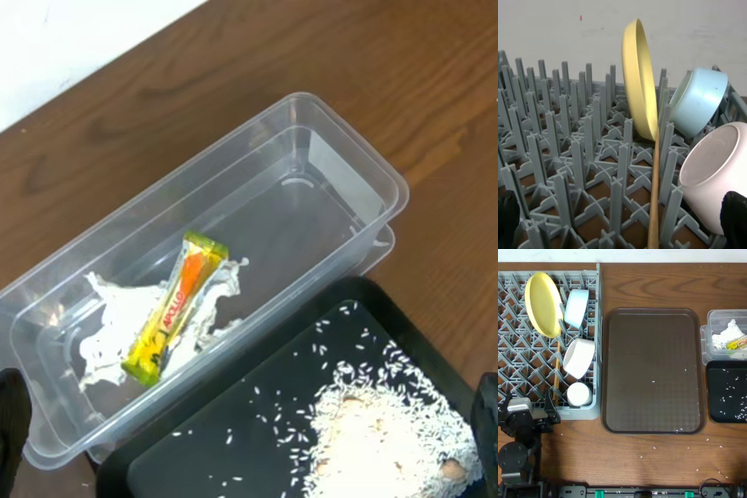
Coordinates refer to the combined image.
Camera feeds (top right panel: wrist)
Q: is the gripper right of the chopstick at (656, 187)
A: no
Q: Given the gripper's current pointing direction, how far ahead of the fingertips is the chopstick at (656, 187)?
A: around 131mm
